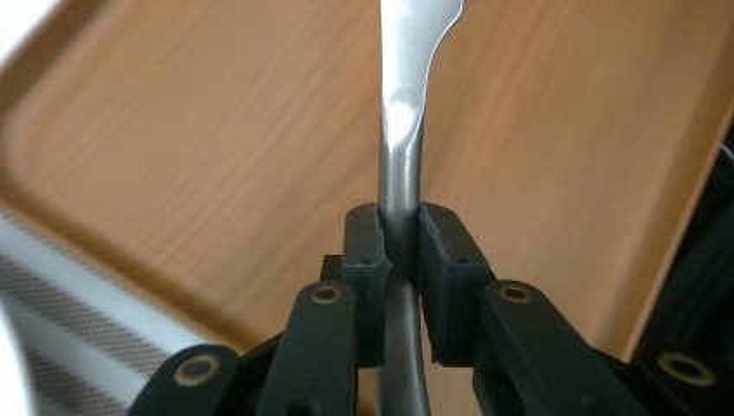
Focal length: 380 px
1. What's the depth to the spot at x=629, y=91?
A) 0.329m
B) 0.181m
B
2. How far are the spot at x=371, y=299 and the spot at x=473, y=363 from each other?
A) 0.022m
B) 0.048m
A
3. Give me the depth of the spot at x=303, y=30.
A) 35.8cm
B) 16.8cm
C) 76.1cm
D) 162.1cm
B
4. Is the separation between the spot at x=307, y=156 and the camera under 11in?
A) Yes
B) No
A
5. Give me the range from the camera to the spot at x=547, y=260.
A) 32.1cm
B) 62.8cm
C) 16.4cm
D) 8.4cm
C
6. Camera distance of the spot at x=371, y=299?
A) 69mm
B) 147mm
A
